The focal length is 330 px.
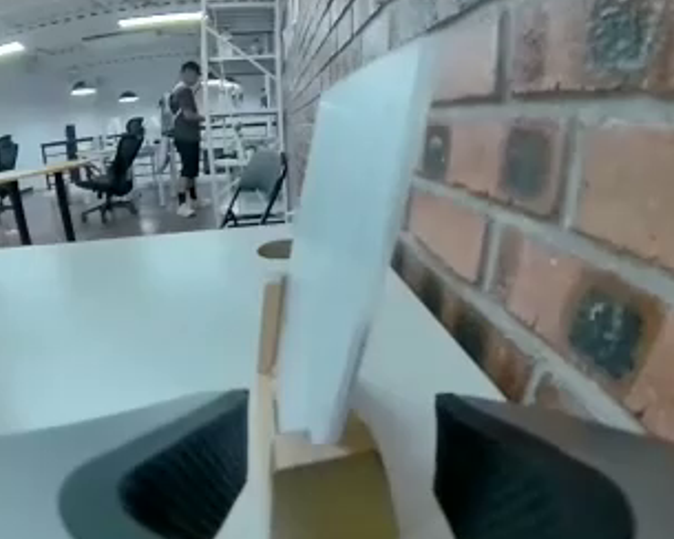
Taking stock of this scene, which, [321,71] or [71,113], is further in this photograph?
[71,113]

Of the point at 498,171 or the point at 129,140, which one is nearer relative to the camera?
the point at 498,171

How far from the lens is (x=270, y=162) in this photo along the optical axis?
1.303 metres

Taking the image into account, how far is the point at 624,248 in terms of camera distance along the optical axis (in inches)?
4.23

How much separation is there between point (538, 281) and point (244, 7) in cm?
296.6

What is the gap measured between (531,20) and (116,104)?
5.106m

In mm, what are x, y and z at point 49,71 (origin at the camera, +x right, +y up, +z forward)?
(-3897, 2512, 3194)

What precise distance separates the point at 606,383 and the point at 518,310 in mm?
66

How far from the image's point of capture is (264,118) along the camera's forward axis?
2.560 meters

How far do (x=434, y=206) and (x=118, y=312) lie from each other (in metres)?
0.269

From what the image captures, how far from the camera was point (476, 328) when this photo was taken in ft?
0.742

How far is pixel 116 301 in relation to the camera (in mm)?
254

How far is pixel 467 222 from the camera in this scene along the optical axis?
0.222 m

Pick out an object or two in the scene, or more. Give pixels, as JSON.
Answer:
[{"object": "card stand", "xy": [325, 495]}, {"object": "upright white card", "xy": [359, 241]}]

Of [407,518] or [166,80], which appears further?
[166,80]

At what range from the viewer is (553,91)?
126 mm

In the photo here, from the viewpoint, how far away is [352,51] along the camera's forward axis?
447 millimetres

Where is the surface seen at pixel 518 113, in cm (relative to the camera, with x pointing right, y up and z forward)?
(9.8, 8.2, 15.3)
